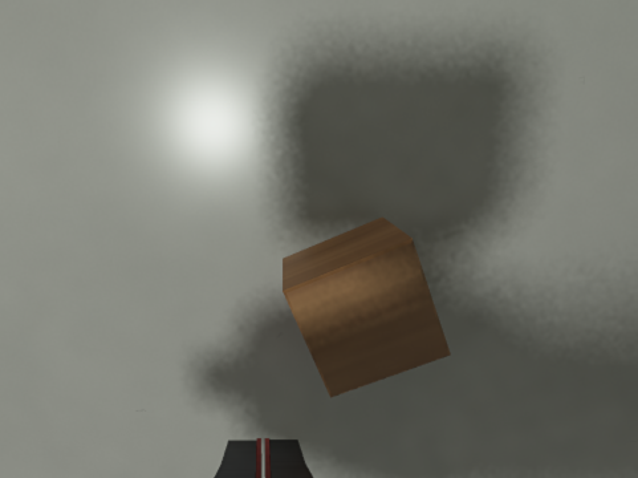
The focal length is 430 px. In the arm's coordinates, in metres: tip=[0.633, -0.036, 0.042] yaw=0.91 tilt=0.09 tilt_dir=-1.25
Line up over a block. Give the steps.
Block: at (364, 306)
Spot straight below the gripper: (270, 338)
Offset right in the image ≈ 0.022 m
Offset up in the image ≈ 0.024 m
Image right, in the arm's axes = (cos(yaw), sin(yaw)) = (cos(0.91), sin(0.91)) = (0.614, 0.790)
Image up, in the arm's axes = (-sin(yaw), cos(yaw)) = (-0.790, 0.614)
Move = offset right × image right + offset up × image up = 0.022 × (0.614, 0.790) + 0.024 × (-0.790, 0.614) = (-0.005, 0.032) m
Target = tip + move = (0.633, -0.036) + (-0.005, 0.032) = (0.628, -0.004) m
Distance to move = √((-0.005)² + 0.032²) = 0.032 m
Lined up already (within 0.02 m)? 0.032 ≥ 0.02, so no
